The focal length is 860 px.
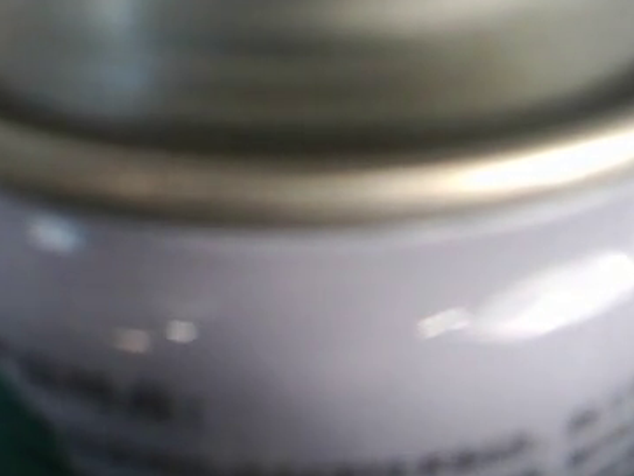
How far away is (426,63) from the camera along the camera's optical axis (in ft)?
0.65

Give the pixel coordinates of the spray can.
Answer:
(323, 363)

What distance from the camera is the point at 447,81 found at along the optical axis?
202 millimetres

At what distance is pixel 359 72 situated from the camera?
19.0 cm

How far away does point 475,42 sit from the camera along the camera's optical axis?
0.20 m

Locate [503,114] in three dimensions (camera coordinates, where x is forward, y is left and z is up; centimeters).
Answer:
(21.2, -4.6, 3.0)

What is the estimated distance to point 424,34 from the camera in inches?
7.68

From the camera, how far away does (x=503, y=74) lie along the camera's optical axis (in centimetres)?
21.0

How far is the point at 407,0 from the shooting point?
0.625 feet

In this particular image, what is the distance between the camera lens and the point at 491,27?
0.20 meters
